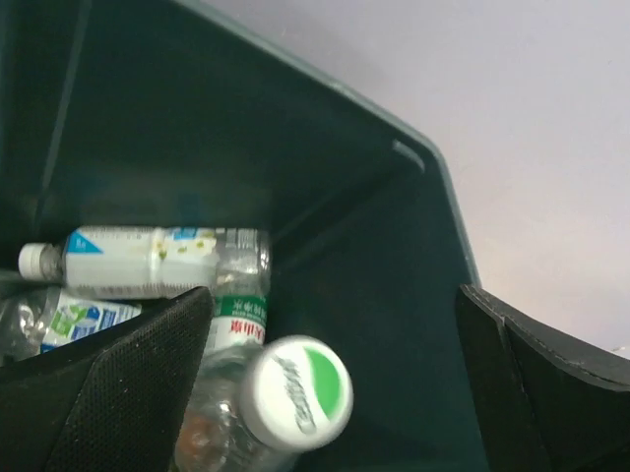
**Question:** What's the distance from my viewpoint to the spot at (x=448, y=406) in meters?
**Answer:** 0.280 metres

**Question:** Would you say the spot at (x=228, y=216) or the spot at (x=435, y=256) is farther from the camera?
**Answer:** the spot at (x=228, y=216)

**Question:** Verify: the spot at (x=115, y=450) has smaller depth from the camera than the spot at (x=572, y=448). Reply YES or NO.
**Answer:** NO

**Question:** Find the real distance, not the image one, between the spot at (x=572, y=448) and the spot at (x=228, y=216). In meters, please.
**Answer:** 0.369 metres

